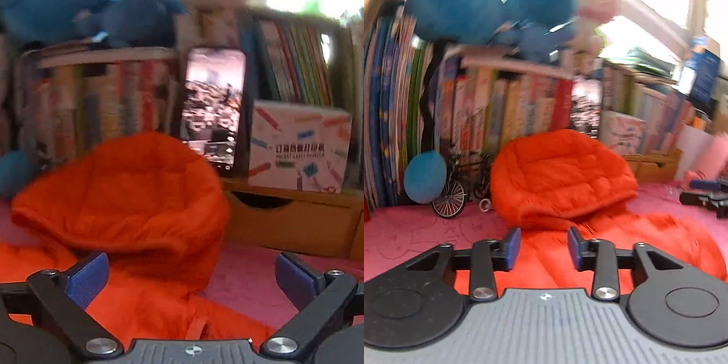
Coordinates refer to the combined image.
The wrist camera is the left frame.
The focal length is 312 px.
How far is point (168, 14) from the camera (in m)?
0.38
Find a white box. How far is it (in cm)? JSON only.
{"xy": [300, 151], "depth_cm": 32.7}
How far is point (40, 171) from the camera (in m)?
0.44
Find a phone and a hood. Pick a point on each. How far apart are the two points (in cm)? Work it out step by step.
Phone: pixel (212, 110), depth ≈ 37.1 cm
Hood: pixel (129, 200), depth ≈ 34.7 cm
Difference in the image plane ≈ 14.5 cm
Depth difference = 37.1 - 34.7 = 2.4 cm
Total distance = sqrt(difference in the image plane^2 + depth difference^2) = sqrt(14.5^2 + 2.4^2) = 14.7 cm
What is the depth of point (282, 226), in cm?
36.1
